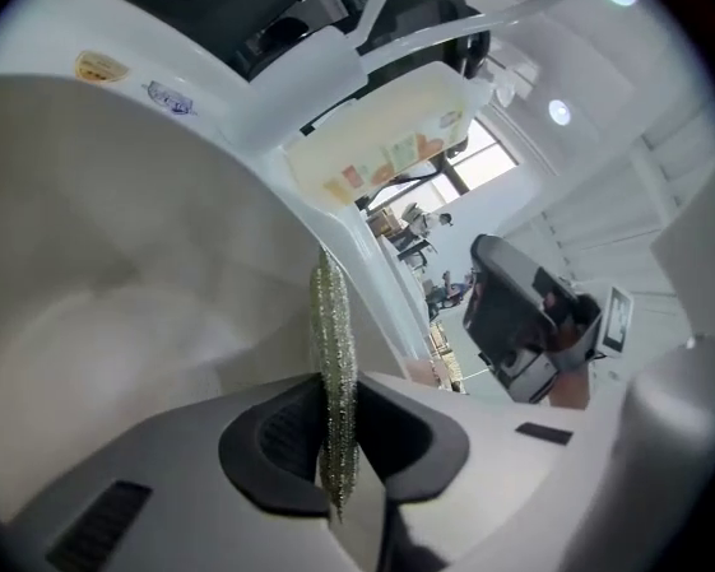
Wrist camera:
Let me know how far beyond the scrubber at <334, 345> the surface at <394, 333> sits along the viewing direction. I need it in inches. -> around 7.2 inches
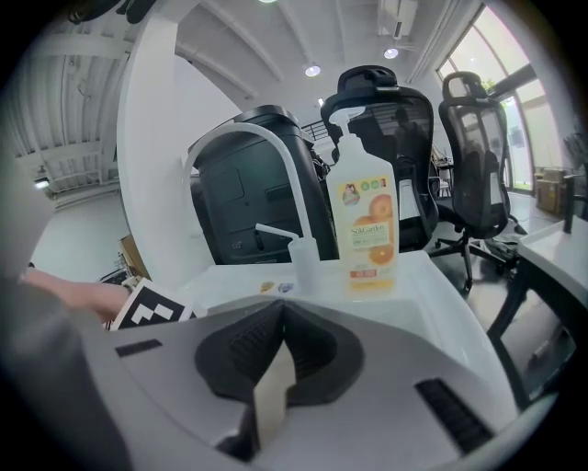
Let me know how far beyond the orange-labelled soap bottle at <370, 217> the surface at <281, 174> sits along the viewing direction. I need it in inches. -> around 11.7 inches
